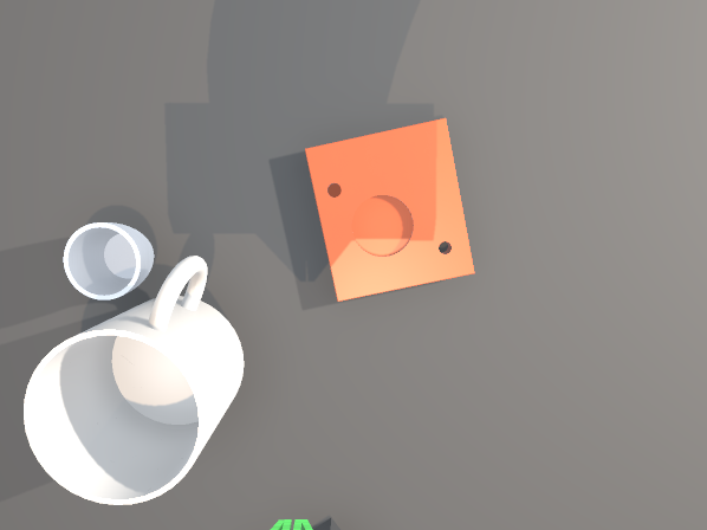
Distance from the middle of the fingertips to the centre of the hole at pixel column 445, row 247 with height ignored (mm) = 95
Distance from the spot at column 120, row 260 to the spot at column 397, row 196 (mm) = 184
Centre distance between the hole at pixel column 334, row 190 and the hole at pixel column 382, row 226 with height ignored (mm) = 37
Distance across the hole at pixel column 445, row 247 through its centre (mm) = 8
